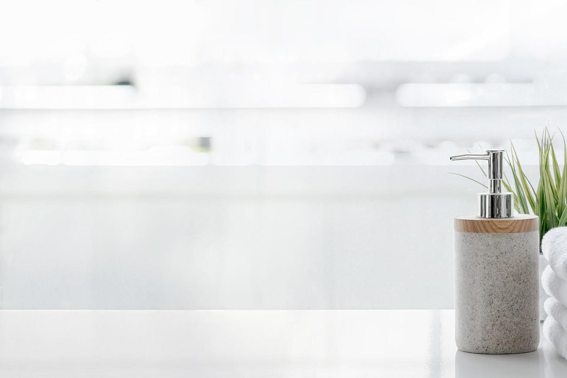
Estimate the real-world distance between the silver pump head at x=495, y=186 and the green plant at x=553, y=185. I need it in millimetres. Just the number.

155

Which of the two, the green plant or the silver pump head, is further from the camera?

green plant

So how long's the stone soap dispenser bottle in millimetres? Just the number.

181

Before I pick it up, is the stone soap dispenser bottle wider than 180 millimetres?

Nope.

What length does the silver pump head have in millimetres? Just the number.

59

